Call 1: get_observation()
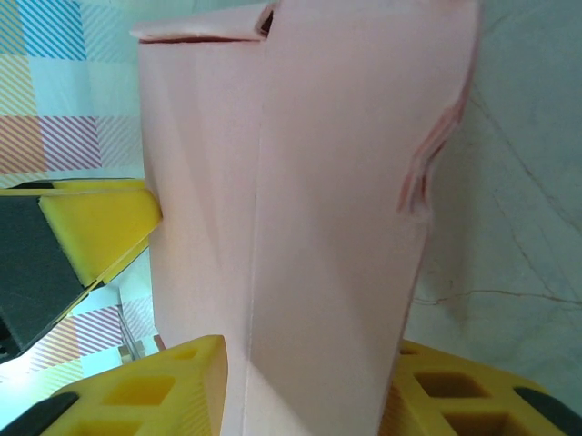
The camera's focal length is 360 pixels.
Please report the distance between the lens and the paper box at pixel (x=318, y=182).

65 millimeters

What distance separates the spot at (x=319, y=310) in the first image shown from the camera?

70 millimeters

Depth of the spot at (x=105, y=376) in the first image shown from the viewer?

70 millimeters

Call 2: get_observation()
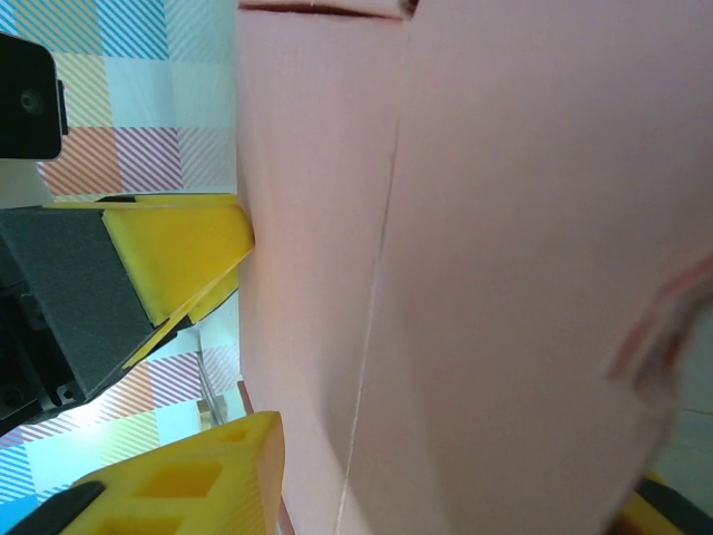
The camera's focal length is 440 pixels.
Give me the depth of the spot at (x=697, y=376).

68 millimeters

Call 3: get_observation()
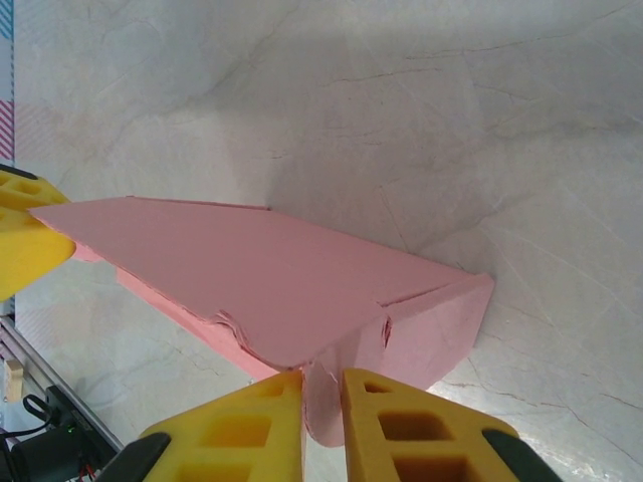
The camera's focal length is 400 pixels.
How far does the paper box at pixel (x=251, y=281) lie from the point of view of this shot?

121 millimeters

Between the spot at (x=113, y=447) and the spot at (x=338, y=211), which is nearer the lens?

The spot at (x=338, y=211)

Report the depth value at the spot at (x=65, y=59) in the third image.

443 millimeters

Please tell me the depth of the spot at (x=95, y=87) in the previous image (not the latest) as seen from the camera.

563 millimeters

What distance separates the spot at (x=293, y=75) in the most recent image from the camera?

250 millimeters

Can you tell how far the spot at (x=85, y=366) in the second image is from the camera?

129 millimeters

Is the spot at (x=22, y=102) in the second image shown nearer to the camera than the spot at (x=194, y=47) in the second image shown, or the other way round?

The spot at (x=22, y=102) in the second image shown

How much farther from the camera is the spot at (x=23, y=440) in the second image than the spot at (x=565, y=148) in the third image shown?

453 millimeters

